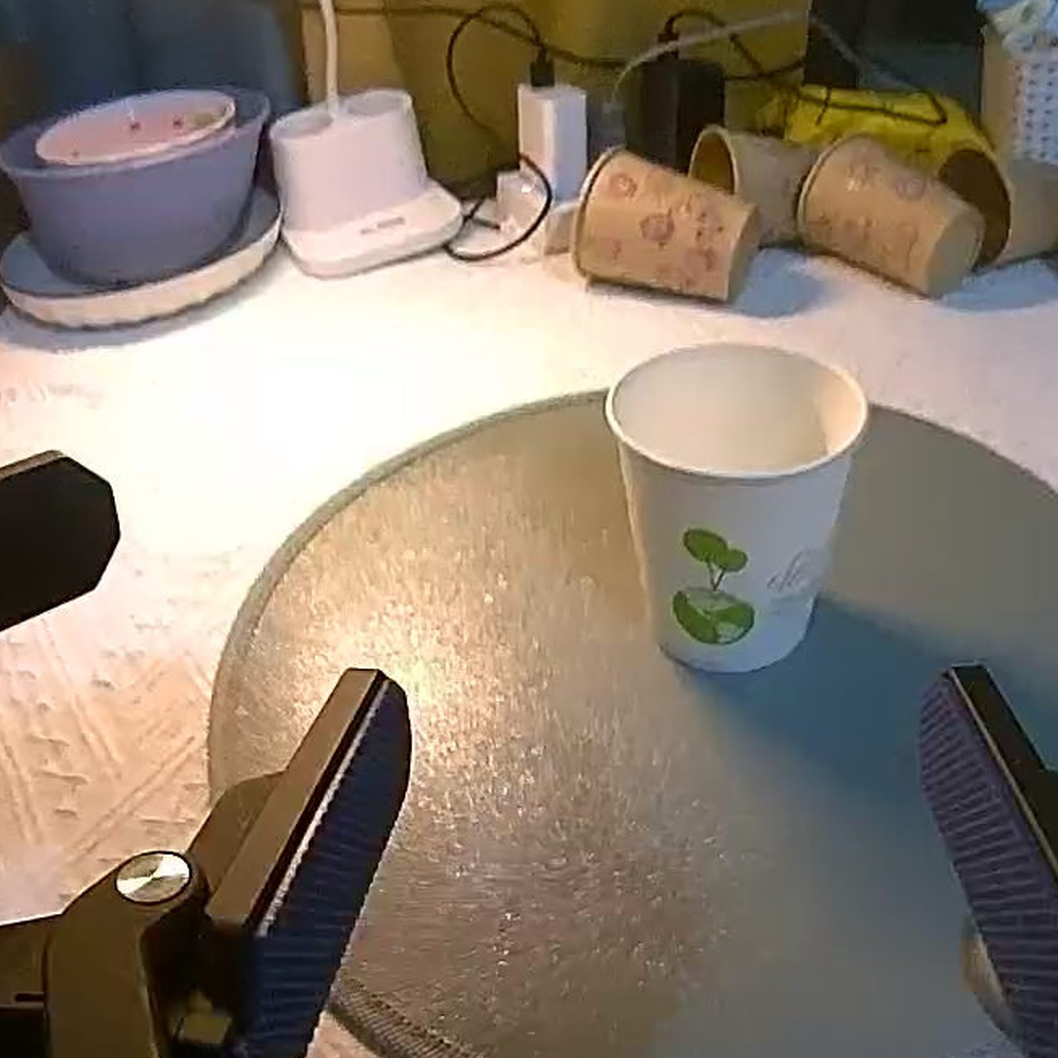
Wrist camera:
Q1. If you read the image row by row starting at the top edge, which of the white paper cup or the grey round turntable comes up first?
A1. the white paper cup

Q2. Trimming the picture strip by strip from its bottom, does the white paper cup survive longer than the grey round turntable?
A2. yes

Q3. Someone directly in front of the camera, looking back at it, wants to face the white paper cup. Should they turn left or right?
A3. left

